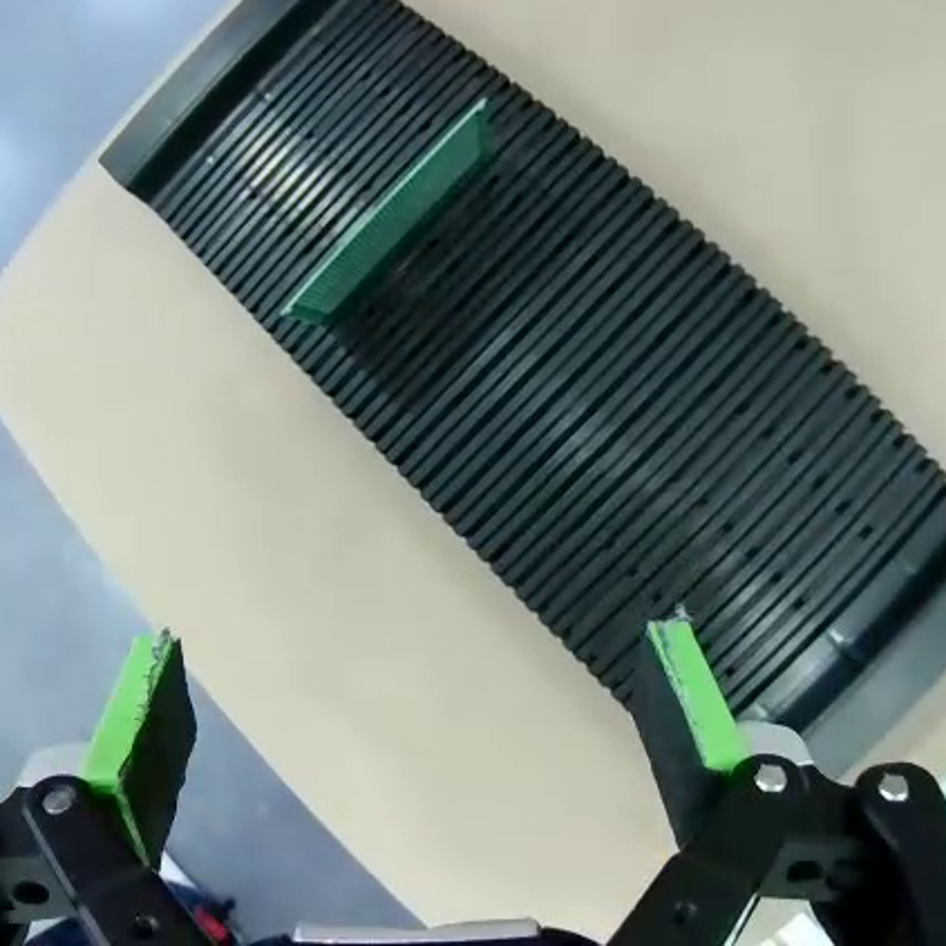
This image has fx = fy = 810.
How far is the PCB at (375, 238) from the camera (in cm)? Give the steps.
True span ≈ 12.2 cm
Endpoints: (299, 320), (486, 121)
Apparent span = √((486 - 299)² + (320 - 121)²) = 273 px
Depth = focal length · true span / apparent span = 810 · 12.2 / 273 = 36.2 cm
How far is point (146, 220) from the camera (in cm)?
45.6
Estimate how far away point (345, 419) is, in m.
0.41
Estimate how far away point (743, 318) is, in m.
0.34
